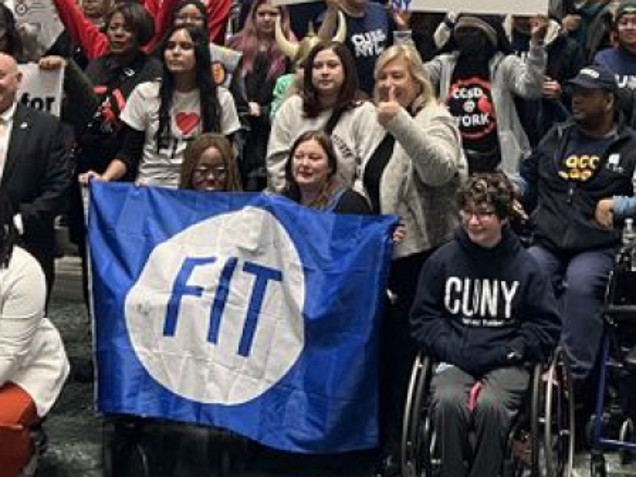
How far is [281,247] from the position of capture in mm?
8566

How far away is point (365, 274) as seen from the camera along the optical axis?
844 centimetres

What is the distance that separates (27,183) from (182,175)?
84 cm

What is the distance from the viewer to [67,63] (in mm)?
9903

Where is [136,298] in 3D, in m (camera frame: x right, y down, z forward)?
(-0.79, 0.26, 8.80)

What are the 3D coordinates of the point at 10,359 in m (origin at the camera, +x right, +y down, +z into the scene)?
(-1.25, 0.50, 8.25)

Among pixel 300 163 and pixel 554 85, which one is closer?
pixel 300 163

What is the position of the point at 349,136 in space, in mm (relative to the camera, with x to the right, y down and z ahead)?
(145, -460, 9026)

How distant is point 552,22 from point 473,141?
0.93 m

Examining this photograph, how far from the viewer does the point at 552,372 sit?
7639mm

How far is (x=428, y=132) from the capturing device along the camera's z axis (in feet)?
28.4

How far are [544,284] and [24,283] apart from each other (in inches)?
85.0

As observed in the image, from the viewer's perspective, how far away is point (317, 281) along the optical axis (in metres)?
8.50

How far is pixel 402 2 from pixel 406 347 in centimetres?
303

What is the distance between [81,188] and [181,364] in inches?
59.9

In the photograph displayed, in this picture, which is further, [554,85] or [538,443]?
[554,85]

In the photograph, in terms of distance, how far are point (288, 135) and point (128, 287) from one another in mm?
1043

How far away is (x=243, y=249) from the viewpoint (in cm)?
864

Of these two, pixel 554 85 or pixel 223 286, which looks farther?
pixel 554 85

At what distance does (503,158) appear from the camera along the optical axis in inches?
411

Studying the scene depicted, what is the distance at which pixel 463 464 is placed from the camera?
758cm
